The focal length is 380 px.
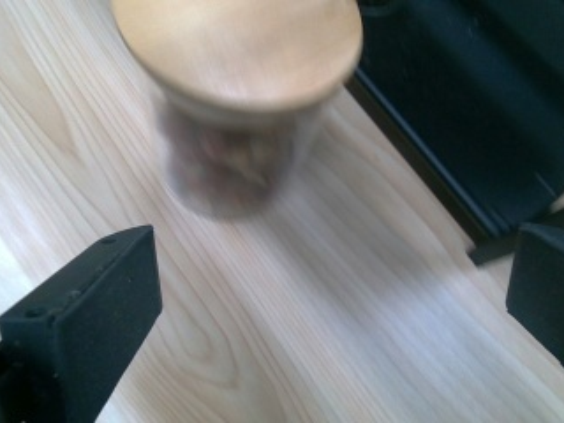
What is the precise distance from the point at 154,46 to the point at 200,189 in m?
0.066

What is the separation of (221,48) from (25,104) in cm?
12.3

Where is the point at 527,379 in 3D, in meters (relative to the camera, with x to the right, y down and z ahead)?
(0.113, 0.077, 0.169)

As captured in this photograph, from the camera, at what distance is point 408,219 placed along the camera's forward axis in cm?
18.8

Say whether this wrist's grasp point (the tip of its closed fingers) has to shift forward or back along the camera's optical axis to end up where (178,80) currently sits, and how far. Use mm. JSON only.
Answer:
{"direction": "back", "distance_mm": 21}

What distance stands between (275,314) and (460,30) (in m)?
0.200

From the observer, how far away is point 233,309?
6.19 inches

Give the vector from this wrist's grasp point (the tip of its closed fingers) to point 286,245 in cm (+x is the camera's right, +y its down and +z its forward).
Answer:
(-1.1, 0.7, 5.9)

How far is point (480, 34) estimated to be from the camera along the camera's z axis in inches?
9.00

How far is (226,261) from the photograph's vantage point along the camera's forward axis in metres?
0.164

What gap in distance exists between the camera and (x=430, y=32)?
220mm

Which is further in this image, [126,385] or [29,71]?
[29,71]

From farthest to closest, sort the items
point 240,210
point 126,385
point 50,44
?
point 50,44
point 240,210
point 126,385

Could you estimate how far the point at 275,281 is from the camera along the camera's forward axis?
165 millimetres

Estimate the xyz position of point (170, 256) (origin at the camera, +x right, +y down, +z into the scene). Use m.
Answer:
(-0.046, 0.019, 0.160)

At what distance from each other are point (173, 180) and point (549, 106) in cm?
21.4

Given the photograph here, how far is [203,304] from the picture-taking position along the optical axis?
156mm

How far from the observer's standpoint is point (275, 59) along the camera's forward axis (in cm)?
9.8

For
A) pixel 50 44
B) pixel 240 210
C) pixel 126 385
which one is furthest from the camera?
pixel 50 44

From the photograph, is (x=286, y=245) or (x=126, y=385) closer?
(x=126, y=385)

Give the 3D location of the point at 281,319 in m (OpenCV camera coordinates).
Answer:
(0.000, 0.045, 0.159)

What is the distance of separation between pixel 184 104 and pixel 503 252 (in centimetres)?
15.1

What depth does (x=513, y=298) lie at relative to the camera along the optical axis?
88mm

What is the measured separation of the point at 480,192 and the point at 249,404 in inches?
5.56

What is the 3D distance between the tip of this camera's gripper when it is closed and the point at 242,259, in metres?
0.062

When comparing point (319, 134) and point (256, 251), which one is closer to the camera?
point (256, 251)

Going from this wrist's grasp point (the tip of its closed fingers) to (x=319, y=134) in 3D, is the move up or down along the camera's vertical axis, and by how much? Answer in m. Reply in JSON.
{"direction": "up", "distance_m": 0.048}
